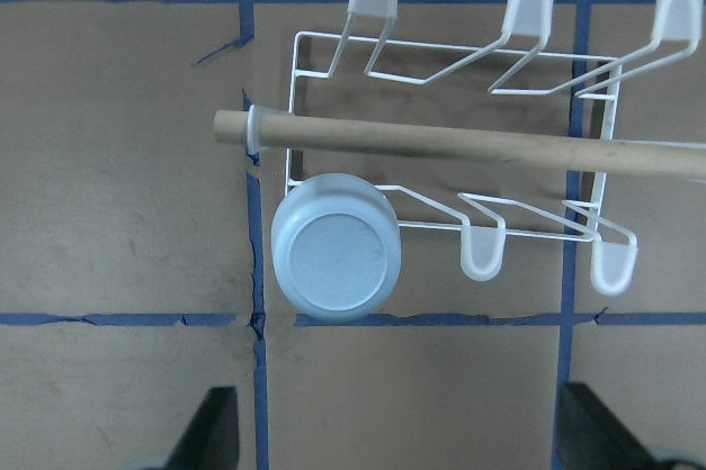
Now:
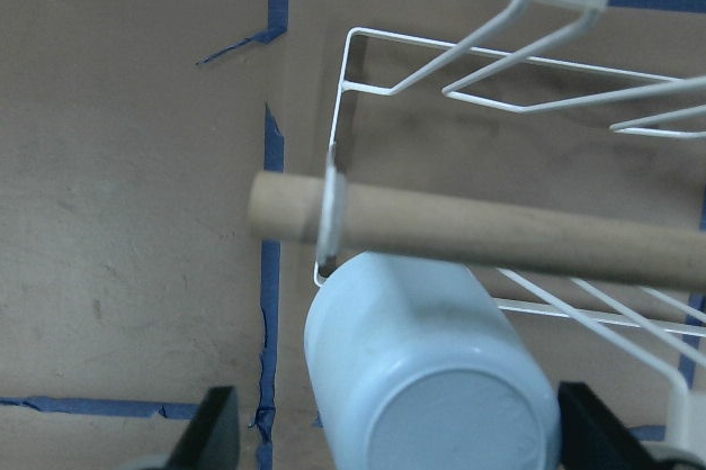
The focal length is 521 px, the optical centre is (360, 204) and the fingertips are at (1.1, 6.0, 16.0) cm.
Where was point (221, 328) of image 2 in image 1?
[222, 255]
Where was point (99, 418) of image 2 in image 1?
[138, 328]
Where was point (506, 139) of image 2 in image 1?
[417, 104]
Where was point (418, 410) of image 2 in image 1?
[315, 237]
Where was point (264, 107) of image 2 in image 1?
[241, 92]
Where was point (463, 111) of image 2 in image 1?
[384, 87]
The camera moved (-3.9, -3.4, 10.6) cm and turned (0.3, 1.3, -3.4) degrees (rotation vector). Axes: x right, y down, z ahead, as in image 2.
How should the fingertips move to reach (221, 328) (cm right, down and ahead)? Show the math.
Match in image 1: (222, 255)
Lens distortion: small
Without the rotation = (222, 255) rotated by (-0.3, -1.3, 3.4) degrees = (206, 249)
Shift in y = 249 - 328 = -79 px
Pixels from centre = 249 - 204 = 45 px
Depth = (focal length * move down - pixels from centre * move ahead) / shift = (521 * (-3.4) - 45 * 10.6) / (-79) = (-1771.4 - 477) / (-79) = -2248.4 / (-79) = 28.5 cm
Right of the camera = (x - centre x) * depth / focal length = (221 - 360) * 28.5 / 521 = -7.6 cm
Down from the camera = (y - centre y) * depth / focal length = (328 - 204) * 28.5 / 521 = 6.8 cm
From the fingertips = (right, down, depth) - fingertips = (-7.6, 6.8, 28.5) - (1.1, 6.0, 16.0) = (-8.7, 0.8, 12.5) cm
If I closed now, would that point be between the fingertips? no
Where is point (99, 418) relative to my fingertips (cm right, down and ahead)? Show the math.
Match in image 1: (138, 328)
Lens distortion: small
Without the rotation = (138, 328) rotated by (-0.3, -1.3, 3.4) degrees = (116, 318)
Shift in y = 318 - 418 = -100 px
Pixels from centre = 318 - 204 = 114 px
Depth = (focal length * move down - pixels from centre * move ahead) / shift = (521 * (-3.4) - 114 * 10.6) / (-100) = (-1771.4 - 1208.4) / (-100) = -2979.8 / (-100) = 29.8 cm
Right of the camera = (x - centre x) * depth / focal length = (99 - 360) * 29.8 / 521 = -14.9 cm
Down from the camera = (y - centre y) * depth / focal length = (418 - 204) * 29.8 / 521 = 12.2 cm
From the fingertips = (right, down, depth) - fingertips = (-14.9, 12.2, 29.8) - (1.1, 6.0, 16.0) = (-16.0, 6.2, 13.8) cm
If I closed now, would that point be between the fingertips? no
